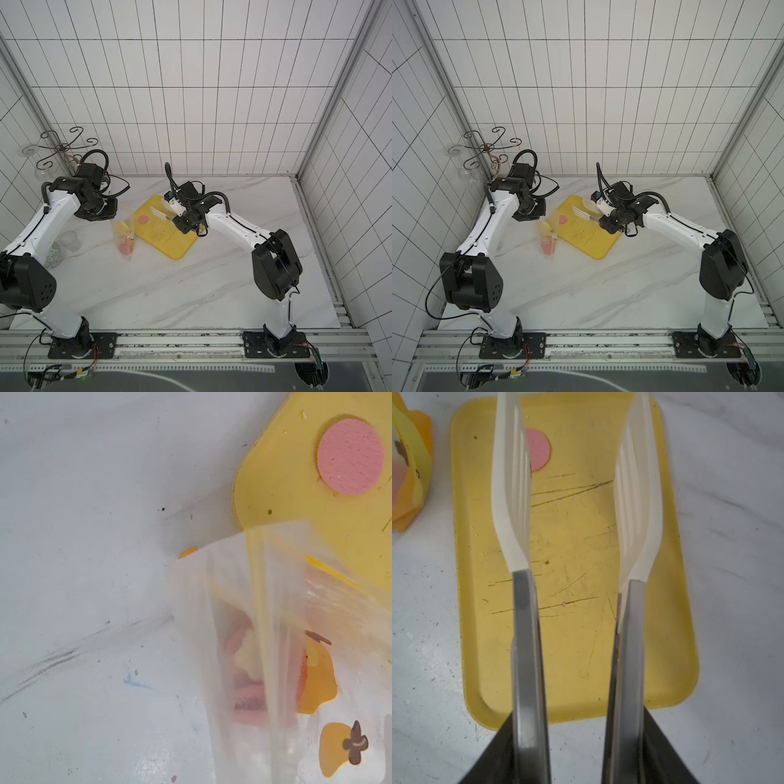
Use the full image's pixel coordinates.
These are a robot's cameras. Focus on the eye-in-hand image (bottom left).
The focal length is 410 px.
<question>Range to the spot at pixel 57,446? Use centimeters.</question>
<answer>25.0 centimeters</answer>
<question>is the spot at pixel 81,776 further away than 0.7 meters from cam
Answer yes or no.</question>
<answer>no</answer>
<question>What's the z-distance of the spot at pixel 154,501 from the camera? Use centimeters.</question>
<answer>25.2 centimeters</answer>
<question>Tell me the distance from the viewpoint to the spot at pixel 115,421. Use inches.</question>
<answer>9.7 inches</answer>
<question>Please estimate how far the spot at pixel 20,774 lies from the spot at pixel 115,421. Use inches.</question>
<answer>8.4 inches</answer>
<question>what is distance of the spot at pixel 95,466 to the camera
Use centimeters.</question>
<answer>25.1 centimeters</answer>
